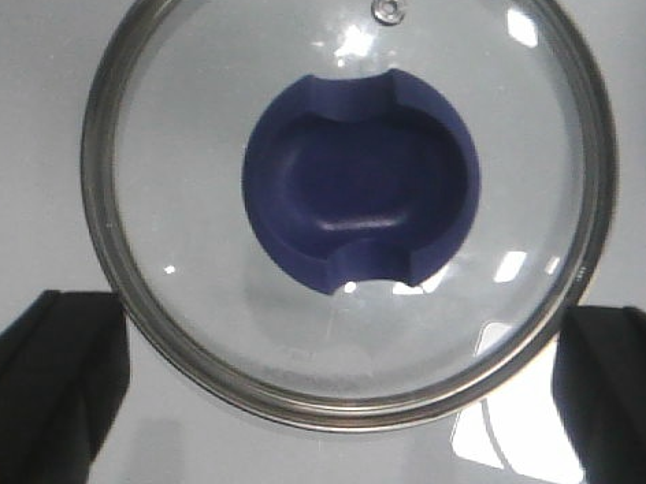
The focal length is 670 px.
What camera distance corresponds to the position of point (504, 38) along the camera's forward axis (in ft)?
0.731

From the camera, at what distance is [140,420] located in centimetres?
24.0

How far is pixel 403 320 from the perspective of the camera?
0.237m

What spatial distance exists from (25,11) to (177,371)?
0.428ft

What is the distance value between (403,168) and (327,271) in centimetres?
3.4

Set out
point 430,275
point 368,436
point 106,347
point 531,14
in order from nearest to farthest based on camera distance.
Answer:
point 106,347, point 430,275, point 531,14, point 368,436

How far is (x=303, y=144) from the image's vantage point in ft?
0.570

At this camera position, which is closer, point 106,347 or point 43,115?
point 106,347

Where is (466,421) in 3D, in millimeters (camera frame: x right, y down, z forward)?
(51, 63, 243)

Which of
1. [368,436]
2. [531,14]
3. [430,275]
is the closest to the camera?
[430,275]

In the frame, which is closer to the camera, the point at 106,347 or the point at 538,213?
the point at 106,347

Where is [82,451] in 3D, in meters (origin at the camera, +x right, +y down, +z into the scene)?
(-0.030, 0.026, 0.089)

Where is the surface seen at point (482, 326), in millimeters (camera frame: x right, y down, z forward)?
(56, 29, 238)

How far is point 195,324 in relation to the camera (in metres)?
0.234

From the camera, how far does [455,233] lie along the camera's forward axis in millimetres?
173

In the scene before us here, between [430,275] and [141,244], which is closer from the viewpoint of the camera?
[430,275]

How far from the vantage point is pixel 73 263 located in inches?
9.17

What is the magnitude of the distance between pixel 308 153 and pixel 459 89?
0.250ft

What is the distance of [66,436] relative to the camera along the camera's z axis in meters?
0.083

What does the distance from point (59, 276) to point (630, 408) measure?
197 millimetres

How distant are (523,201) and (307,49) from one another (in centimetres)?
9.1

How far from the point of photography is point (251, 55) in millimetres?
222

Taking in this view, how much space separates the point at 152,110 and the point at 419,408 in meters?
0.136
